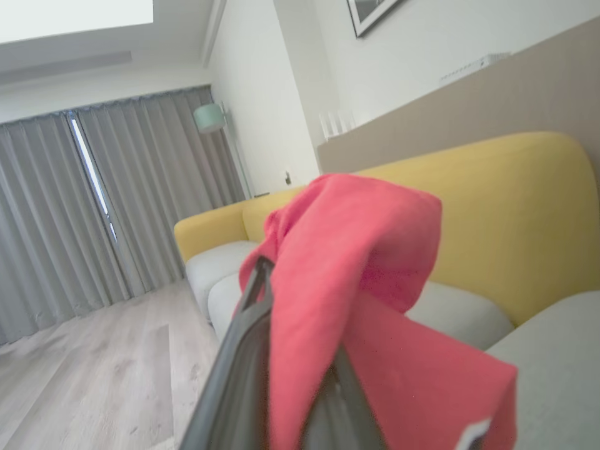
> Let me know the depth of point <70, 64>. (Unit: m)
2.62 m
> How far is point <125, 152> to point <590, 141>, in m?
3.47 m
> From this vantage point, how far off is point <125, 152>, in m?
3.09 m
